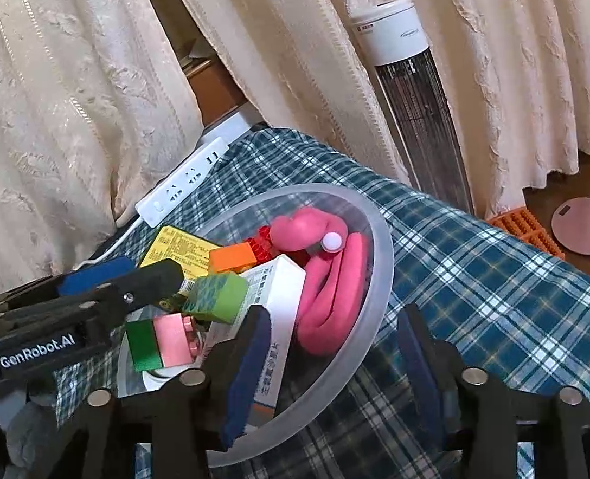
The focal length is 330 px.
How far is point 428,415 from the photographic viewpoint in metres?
0.073

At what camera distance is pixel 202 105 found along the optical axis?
1.885 feet

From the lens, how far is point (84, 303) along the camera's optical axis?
0.112 meters

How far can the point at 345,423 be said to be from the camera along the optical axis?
147mm

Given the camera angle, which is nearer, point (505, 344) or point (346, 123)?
point (505, 344)

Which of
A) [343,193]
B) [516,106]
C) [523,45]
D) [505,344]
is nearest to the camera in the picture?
[505,344]

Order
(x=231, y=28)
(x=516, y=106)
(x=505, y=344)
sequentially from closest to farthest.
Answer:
(x=505, y=344), (x=231, y=28), (x=516, y=106)

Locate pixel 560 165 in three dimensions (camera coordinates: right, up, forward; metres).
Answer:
(0.956, 0.265, 0.911)

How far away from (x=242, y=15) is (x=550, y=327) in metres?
0.613

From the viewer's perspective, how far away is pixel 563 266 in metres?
0.135

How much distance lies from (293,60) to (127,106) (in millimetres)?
281

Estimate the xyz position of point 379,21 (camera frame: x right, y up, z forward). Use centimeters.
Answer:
(12.5, 34.6, 43.5)

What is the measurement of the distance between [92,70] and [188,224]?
0.355 meters

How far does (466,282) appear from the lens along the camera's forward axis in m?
0.164

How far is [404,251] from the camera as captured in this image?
20.5cm

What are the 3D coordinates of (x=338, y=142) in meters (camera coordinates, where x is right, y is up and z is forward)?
(0.077, 0.178, 0.593)

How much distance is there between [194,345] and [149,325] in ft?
0.101

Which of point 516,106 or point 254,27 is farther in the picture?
point 516,106

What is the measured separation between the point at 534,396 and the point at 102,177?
631 mm

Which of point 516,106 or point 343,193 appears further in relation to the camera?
point 516,106

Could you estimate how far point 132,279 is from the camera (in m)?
0.152

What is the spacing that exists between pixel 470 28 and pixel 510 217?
0.605 m

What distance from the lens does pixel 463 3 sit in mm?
501
